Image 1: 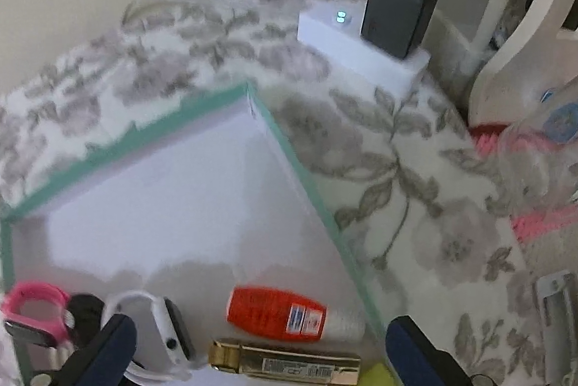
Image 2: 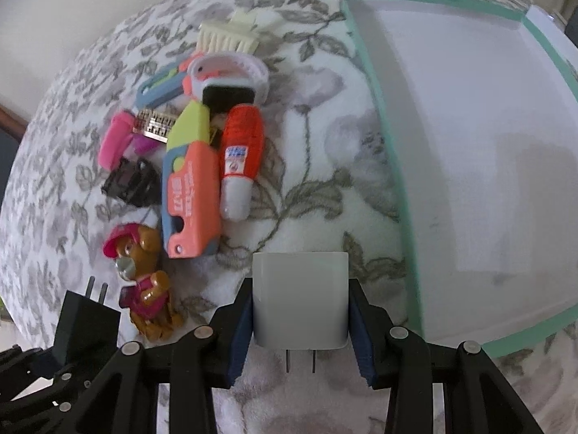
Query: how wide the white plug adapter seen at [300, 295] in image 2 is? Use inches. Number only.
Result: 1.6
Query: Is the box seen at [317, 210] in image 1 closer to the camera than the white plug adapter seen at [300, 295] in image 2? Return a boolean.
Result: False
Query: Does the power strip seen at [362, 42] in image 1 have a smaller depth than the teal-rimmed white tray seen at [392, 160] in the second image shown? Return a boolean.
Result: False
